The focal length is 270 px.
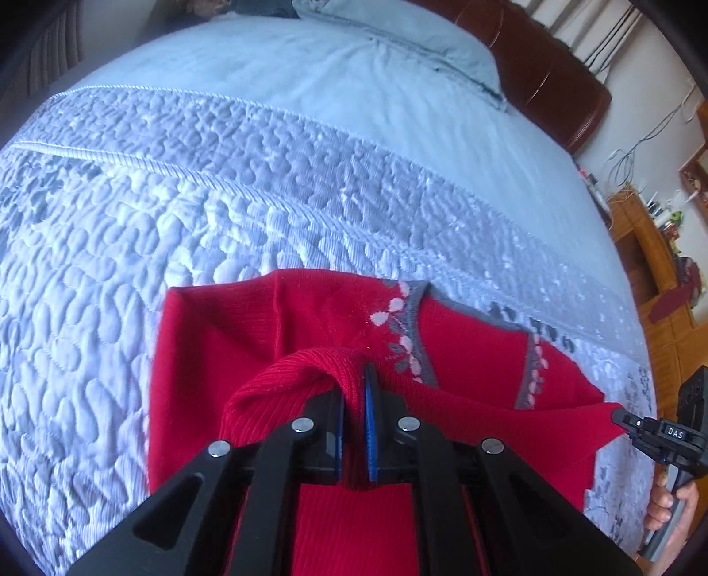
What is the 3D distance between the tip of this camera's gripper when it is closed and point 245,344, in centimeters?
6.5

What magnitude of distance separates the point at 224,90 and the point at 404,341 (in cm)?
37.4

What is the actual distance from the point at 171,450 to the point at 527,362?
0.316m

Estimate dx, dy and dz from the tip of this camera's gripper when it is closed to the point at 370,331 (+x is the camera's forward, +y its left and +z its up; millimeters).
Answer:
(58, -12, 14)

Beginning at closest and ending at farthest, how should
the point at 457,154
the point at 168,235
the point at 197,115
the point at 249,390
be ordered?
1. the point at 249,390
2. the point at 168,235
3. the point at 197,115
4. the point at 457,154

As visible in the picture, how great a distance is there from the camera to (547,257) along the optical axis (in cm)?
35.8

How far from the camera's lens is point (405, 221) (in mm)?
262

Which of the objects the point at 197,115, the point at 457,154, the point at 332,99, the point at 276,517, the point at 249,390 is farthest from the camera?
the point at 457,154

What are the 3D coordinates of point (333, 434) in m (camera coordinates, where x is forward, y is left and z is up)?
(0.074, 0.006, -0.040)

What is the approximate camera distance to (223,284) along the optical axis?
0.157m

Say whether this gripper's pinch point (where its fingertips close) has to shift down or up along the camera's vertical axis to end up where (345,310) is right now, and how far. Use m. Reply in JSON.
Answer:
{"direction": "up", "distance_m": 0.028}

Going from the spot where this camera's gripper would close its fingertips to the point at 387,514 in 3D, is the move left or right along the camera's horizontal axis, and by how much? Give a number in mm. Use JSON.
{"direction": "right", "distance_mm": 20}

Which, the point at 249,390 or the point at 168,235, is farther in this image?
the point at 168,235

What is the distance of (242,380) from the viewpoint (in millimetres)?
137

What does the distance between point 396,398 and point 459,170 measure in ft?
1.255

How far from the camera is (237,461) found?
6.2 centimetres

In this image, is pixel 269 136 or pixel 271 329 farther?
pixel 269 136

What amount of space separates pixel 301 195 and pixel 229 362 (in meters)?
0.153

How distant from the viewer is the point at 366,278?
0.205 m

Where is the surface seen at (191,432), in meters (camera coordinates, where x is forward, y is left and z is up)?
(0.111, 0.084, -0.068)

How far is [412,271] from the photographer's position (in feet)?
0.770

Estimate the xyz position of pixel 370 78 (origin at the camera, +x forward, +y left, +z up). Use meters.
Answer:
(0.410, -0.034, 0.449)

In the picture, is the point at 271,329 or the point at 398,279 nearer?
the point at 271,329

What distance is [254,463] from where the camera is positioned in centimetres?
6.3

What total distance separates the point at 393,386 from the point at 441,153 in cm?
37.6

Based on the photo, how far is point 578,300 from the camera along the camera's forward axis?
1.146ft

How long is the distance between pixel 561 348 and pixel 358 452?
34.1cm
